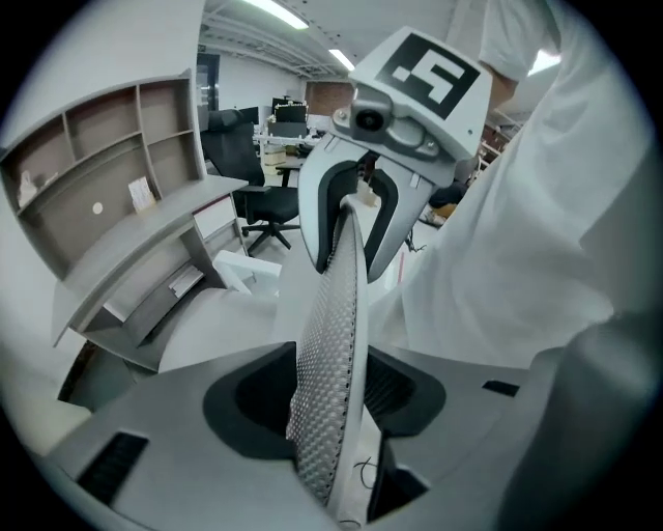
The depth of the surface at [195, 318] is 18.9 in.
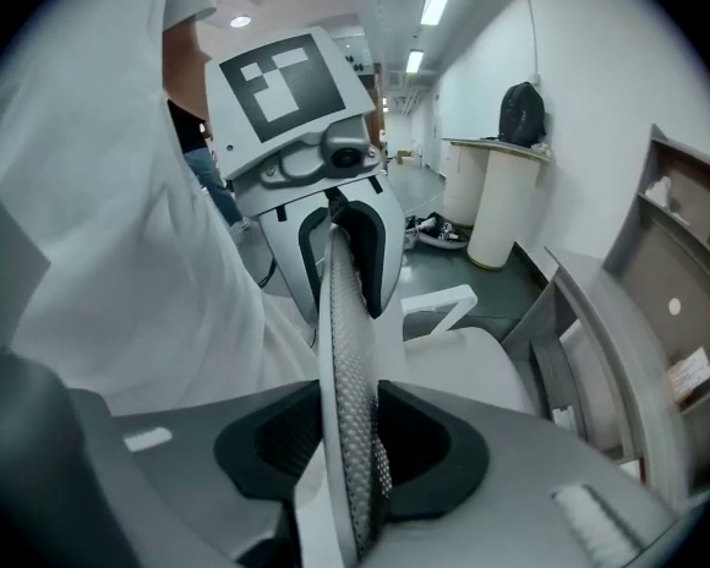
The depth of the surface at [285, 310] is 42.4 in.
